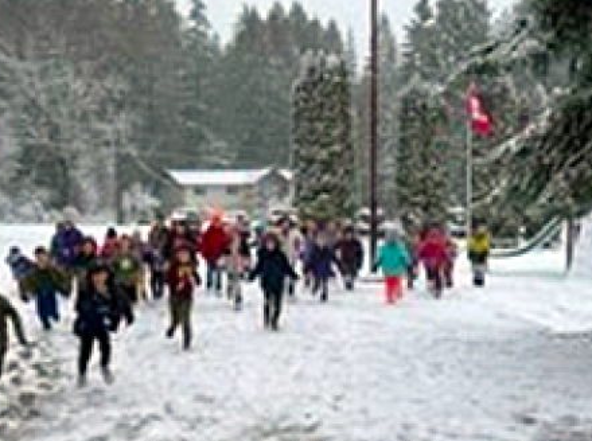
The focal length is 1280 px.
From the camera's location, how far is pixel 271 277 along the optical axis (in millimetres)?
18536

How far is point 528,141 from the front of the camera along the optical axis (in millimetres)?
14281

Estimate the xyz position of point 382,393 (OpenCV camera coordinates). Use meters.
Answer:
(0.82, 1.63, 12.17)

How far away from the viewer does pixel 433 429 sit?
10266mm

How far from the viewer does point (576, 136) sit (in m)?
13.6

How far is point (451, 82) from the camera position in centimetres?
1418

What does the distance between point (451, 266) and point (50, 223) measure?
1776 inches

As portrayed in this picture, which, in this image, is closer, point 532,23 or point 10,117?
point 532,23

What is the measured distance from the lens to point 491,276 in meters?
32.2

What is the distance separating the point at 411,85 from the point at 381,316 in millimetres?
42320

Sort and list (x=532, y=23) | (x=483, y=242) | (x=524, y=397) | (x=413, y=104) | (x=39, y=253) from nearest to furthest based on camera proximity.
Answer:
(x=524, y=397) < (x=532, y=23) < (x=39, y=253) < (x=483, y=242) < (x=413, y=104)

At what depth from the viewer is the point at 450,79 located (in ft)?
46.7

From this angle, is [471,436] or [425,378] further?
[425,378]

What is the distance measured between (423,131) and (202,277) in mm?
33487

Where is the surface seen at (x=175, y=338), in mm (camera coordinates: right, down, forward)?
(-1602, 1568, 16991)

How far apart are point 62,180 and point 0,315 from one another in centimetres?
6991

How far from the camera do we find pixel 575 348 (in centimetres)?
1551

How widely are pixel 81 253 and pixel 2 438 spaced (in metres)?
4.73

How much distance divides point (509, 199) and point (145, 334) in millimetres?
5919

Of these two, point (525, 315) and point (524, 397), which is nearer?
point (524, 397)

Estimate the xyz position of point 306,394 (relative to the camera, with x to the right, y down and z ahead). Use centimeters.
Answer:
(10, 166, 1219)

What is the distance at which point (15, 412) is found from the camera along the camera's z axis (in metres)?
11.3

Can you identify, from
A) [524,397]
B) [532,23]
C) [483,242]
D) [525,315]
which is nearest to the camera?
[524,397]
